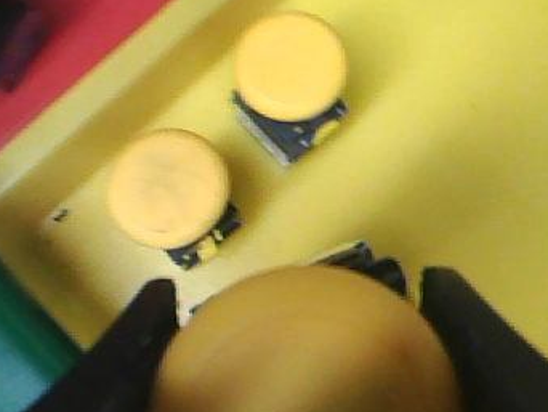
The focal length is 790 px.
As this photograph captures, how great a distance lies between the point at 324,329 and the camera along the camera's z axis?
0.296 feet

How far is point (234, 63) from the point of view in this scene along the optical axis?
257 mm

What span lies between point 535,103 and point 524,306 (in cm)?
8.4

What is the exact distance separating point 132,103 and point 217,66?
4.2cm

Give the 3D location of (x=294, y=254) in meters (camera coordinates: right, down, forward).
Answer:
(0.008, 0.019, 0.320)

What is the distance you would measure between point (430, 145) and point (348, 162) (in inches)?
1.38

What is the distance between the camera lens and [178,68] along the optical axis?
31.7 centimetres

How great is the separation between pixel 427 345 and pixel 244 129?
0.241 meters

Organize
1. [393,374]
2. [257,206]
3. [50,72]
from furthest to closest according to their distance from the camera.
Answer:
[257,206]
[50,72]
[393,374]

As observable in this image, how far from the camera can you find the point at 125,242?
1.045 ft

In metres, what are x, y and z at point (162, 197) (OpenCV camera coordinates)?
(-0.035, -0.003, 0.247)

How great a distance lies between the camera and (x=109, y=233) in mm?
319

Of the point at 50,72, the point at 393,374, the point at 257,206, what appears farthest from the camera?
the point at 257,206

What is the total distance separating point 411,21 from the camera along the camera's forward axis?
13.21 inches

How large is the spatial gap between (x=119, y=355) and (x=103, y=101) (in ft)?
0.723

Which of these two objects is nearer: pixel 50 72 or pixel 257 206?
pixel 50 72

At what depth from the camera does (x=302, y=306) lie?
0.302 ft

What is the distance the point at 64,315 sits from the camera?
30.6 cm

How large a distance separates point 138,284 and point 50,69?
90 millimetres

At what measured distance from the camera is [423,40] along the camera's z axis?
1.096 ft

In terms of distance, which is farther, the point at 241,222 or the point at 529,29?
the point at 529,29

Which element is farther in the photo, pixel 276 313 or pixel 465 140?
pixel 465 140

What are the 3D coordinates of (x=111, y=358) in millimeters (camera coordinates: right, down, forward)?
(-18, 17, 92)
